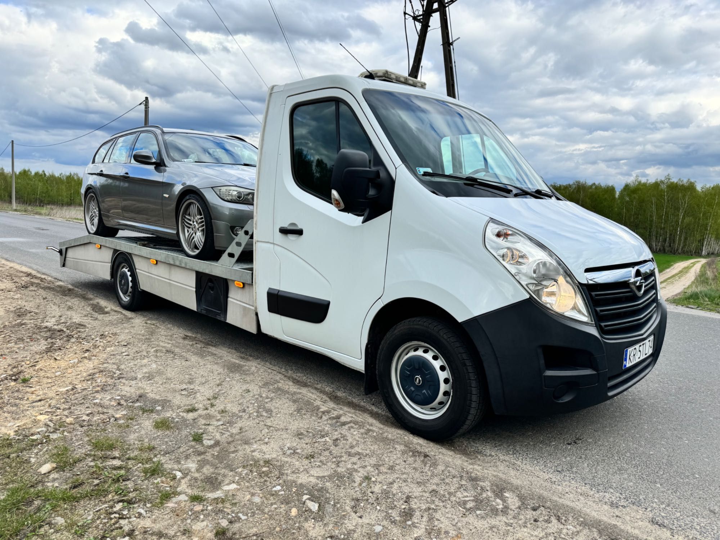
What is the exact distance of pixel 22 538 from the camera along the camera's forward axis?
7.55ft

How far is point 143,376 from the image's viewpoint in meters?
4.44

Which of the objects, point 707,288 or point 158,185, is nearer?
point 158,185

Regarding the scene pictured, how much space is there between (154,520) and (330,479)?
2.86 feet

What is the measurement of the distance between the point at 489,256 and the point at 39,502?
254cm

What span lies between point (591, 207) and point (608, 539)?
170ft

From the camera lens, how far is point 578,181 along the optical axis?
4991cm

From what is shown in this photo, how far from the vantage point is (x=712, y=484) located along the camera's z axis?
2955 mm

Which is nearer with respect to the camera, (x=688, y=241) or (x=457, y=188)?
(x=457, y=188)

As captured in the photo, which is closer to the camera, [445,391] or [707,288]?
[445,391]

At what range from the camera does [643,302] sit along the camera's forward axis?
330 cm

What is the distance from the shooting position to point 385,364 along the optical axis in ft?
11.4

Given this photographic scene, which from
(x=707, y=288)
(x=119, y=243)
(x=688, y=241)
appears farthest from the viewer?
(x=688, y=241)

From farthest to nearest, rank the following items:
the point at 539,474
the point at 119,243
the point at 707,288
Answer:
1. the point at 707,288
2. the point at 119,243
3. the point at 539,474

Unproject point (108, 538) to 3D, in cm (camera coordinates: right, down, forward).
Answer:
(-107, 114, 231)

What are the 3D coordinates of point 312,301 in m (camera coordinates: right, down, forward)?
(-0.34, 0.23, 3.91)

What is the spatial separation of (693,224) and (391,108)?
49.6 metres

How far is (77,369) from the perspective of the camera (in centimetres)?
460

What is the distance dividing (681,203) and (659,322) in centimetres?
4899

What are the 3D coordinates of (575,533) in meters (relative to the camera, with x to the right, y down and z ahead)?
(0.98, 1.20, 2.46)

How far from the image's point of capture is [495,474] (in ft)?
9.79

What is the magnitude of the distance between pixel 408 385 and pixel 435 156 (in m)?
1.50

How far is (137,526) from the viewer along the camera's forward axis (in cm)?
240
